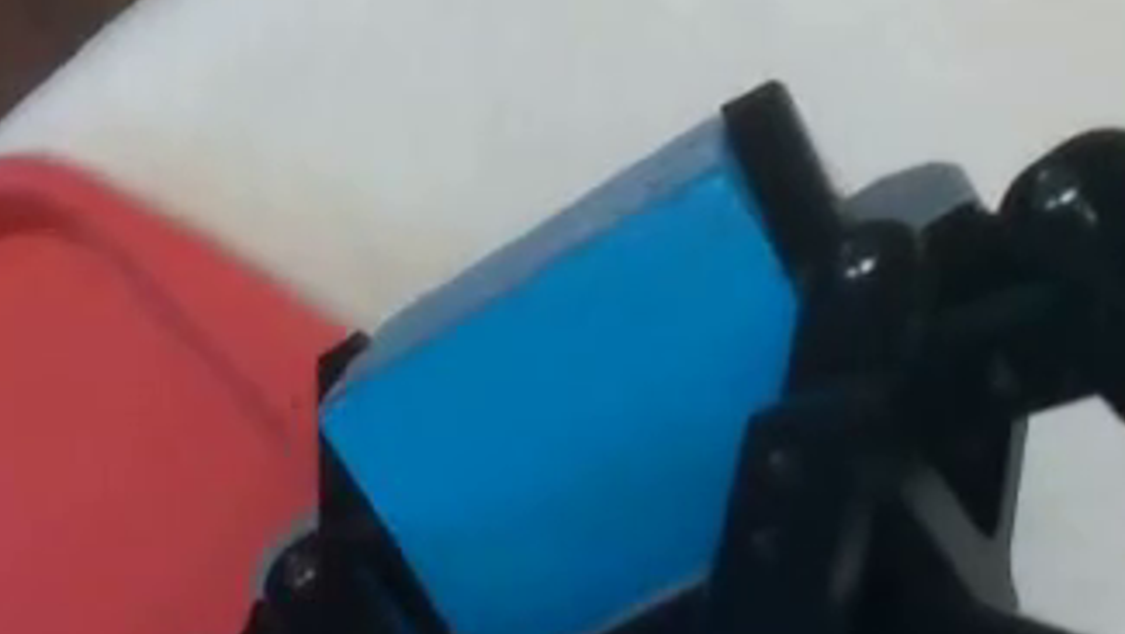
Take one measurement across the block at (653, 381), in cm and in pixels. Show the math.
Real span ≈ 4.4 cm
Opposite edges: (396, 544), (797, 291)
Span in pixels = √((797 − 396)² + (544 − 291)²) = 474 px
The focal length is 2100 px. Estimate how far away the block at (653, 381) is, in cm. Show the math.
Depth = focal length × real span / span in pixels = 2100 × 4.4 / 474 = 19.5 cm
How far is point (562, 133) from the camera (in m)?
0.357
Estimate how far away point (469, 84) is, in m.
0.359
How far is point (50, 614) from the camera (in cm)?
40.6
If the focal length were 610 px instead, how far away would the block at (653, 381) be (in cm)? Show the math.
Depth = focal length × real span / span in pixels = 610 × 4.4 / 474 = 5.7 cm
